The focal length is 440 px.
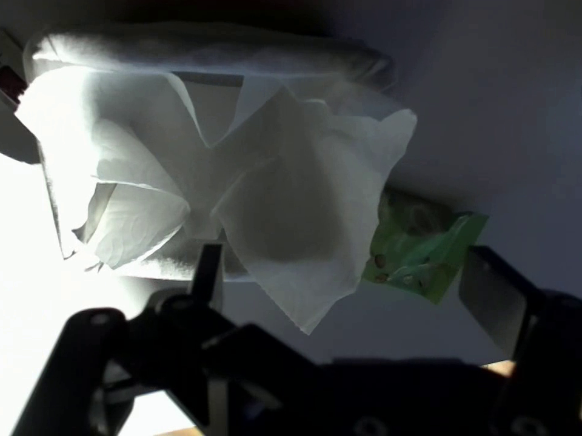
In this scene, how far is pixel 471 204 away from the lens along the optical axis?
36.7cm

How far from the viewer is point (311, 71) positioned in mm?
224

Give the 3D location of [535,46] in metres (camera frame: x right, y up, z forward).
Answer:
(0.157, 0.111, 0.301)

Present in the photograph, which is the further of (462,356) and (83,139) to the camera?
(462,356)

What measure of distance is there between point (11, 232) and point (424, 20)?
13.68 inches

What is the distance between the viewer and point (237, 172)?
32.0 cm

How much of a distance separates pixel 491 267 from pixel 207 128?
6.46 inches

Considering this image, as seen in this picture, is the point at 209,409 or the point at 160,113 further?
the point at 160,113

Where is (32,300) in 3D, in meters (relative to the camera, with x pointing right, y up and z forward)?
(-0.235, -0.075, 0.388)

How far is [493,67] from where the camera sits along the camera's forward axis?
0.307m

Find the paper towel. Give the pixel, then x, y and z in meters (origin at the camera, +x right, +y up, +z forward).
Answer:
(303, 211), at (0.008, 0.004, 0.289)

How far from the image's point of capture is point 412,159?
0.343 m

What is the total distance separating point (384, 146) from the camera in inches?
9.51

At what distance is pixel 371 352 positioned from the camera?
0.463 meters

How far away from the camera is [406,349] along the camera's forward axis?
0.463 metres

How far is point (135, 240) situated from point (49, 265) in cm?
15.0

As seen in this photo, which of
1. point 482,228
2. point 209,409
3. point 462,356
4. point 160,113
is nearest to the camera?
point 209,409
